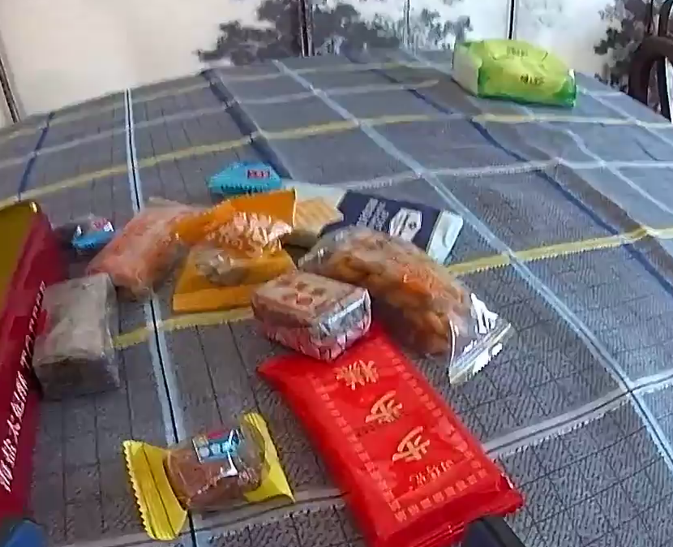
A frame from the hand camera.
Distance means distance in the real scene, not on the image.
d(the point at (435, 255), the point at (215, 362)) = 13.1 centimeters.
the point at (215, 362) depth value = 22.6 centimeters.
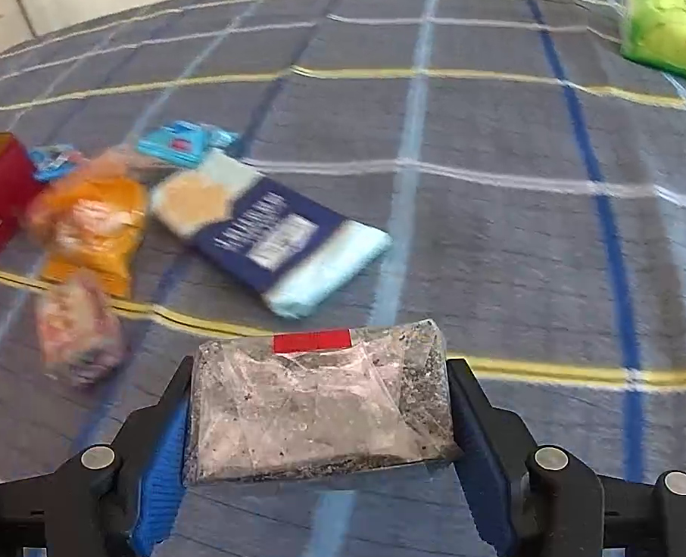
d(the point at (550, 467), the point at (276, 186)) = 18.5 centimeters.
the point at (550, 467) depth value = 7.5 centimeters.
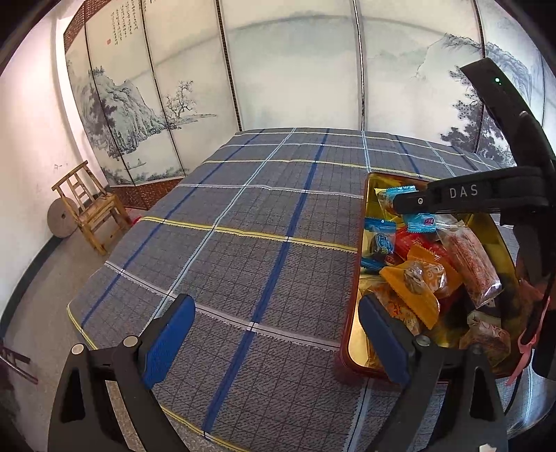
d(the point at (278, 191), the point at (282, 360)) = 24.4 centimeters.
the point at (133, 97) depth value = 82.9 centimeters.
